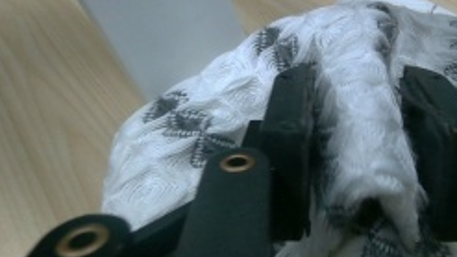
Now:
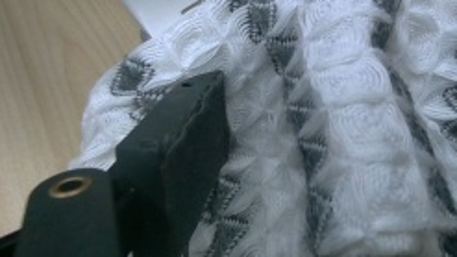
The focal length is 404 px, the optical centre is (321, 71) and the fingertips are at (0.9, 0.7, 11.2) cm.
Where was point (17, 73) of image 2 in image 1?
[22, 167]
